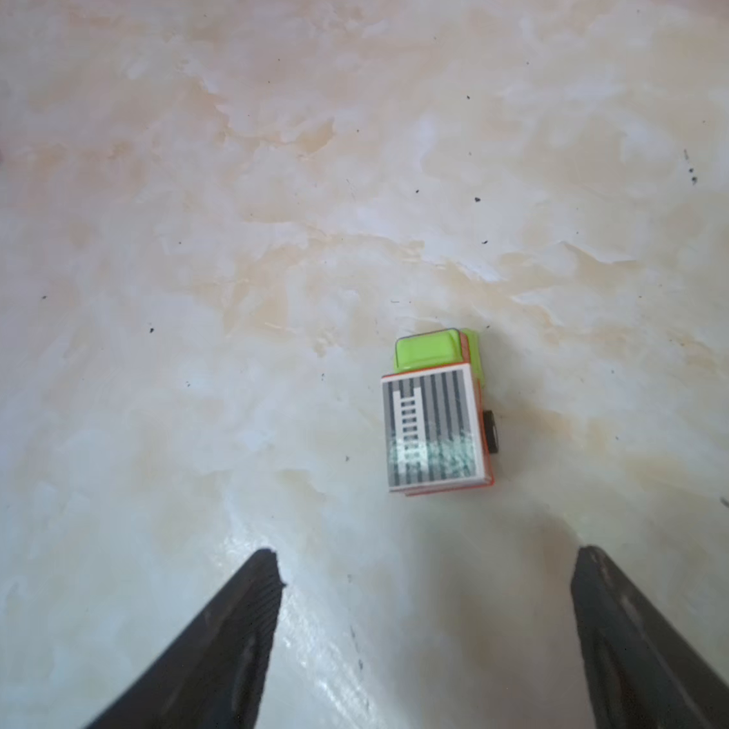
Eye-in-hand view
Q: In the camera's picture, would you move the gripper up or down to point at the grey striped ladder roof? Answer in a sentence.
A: Go up to aim at the grey striped ladder roof.
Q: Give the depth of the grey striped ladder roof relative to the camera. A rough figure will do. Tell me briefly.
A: Looks like 5 in.
